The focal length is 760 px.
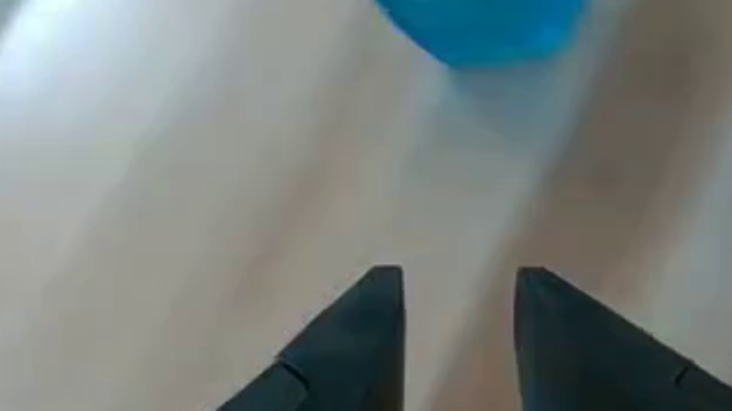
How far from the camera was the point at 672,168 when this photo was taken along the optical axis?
220 millimetres

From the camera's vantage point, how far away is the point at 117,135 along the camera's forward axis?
27.8 cm

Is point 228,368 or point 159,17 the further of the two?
point 159,17

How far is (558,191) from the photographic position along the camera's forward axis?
0.743ft

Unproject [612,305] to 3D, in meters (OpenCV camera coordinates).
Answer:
(0.069, 0.028, 0.210)

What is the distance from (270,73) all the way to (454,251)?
9.7 centimetres

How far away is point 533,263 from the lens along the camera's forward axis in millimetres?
220

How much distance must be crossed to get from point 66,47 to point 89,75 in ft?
0.07

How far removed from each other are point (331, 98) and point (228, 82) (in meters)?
0.04

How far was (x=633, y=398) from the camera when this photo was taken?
0.224ft

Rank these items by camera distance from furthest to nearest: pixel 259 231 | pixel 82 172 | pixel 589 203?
pixel 82 172, pixel 259 231, pixel 589 203

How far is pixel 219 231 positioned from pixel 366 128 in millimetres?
59

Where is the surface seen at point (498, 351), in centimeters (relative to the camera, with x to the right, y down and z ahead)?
(3.8, 4.1, 21.3)

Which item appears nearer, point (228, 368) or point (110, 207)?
point (228, 368)

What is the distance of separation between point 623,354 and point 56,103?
26.5cm

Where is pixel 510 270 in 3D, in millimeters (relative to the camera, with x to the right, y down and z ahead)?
(43, 19, 221)

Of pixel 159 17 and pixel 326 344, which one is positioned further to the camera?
pixel 159 17

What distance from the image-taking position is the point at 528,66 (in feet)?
0.80

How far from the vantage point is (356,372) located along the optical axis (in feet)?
0.24

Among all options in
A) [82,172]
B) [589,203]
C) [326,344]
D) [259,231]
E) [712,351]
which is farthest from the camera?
[82,172]

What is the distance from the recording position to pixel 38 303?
10.20 inches

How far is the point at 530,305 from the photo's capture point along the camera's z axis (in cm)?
9.6

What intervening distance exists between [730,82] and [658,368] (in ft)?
0.59
